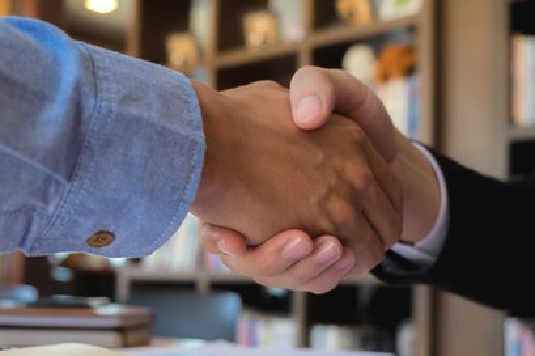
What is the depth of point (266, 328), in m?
2.460
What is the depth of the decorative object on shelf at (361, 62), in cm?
233.4
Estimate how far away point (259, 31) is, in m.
2.705
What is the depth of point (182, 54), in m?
2.893
